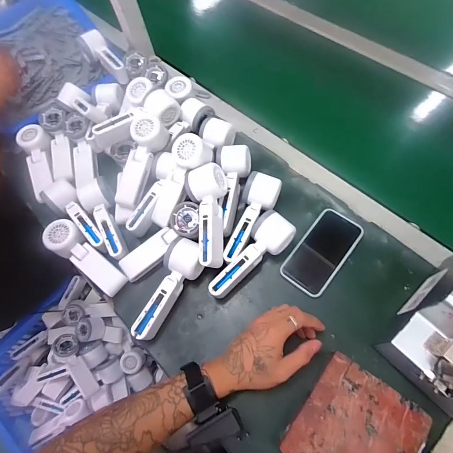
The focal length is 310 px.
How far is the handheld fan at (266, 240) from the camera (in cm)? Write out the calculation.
Endpoints: (282, 216), (219, 299)
Physical size ≈ 16.4 cm
Apparent size = √((282 − 219)² + (299 − 216)²) = 104 px
Distance = focal length × physical size ÷ apparent size = 310 × 16.4 ÷ 104 = 48.9 cm
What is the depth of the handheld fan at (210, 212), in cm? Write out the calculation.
Endpoints: (202, 166), (221, 267)
Physical size ≈ 16.3 cm
Apparent size = √((221 − 202)² + (267 − 166)²) = 103 px
Distance = focal length × physical size ÷ apparent size = 310 × 16.3 ÷ 103 = 49.1 cm
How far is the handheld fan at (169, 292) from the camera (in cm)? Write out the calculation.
Endpoints: (193, 241), (144, 340)
Physical size ≈ 17.4 cm
Apparent size = √((193 − 144)² + (340 − 241)²) = 110 px
Distance = focal length × physical size ÷ apparent size = 310 × 17.4 ÷ 110 = 49.0 cm
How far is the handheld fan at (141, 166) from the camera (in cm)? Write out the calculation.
Endpoints: (154, 115), (124, 208)
Physical size ≈ 17.6 cm
Apparent size = √((154 − 124)² + (208 − 115)²) = 98 px
Distance = focal length × physical size ÷ apparent size = 310 × 17.6 ÷ 98 = 55.7 cm
